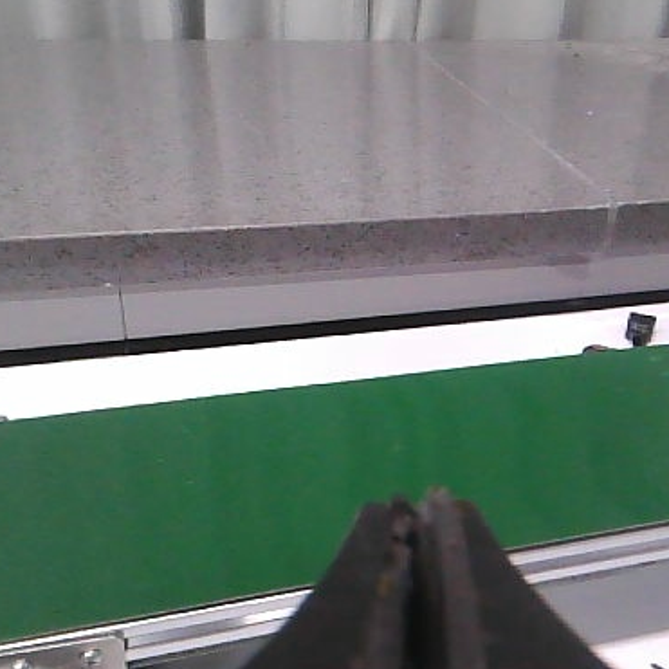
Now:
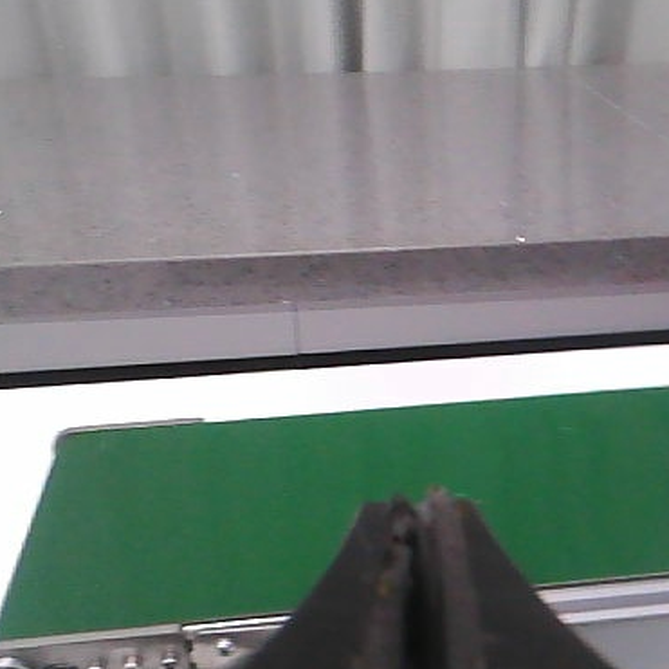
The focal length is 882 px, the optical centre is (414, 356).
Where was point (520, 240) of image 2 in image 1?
[359, 218]
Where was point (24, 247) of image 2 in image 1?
out of view
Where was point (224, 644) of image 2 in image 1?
[20, 666]
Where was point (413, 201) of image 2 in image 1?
[250, 177]
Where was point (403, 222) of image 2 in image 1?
[237, 199]
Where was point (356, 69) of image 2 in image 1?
[196, 37]
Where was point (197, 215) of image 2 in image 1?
[10, 191]
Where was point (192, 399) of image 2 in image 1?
[8, 391]
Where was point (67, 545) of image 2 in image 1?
out of view
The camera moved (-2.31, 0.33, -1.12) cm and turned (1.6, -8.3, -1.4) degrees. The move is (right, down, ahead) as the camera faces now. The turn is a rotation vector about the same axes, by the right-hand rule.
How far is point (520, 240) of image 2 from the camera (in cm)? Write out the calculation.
In image 1: (359, 218)
Lens distortion: small
Without the rotation = (359, 218) rotated by (-1.6, 8.3, 1.4) degrees = (490, 243)
Parallax in x = 490 − 520 = -30 px
Pixels from centre = 490 − 414 = 76 px
Depth = (focal length × move right − pixels from centre × move ahead) / parallax = (882 × (-2.31) − 76 × (-1.12)) / (-30) = (-2037.42 − (-85.12)) / (-30) = -1952.3 / (-30) = 65.1 cm
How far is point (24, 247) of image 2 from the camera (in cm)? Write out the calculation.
In image 1: out of view, so can't triangulate
Depth by eye ≈ 63.0 cm
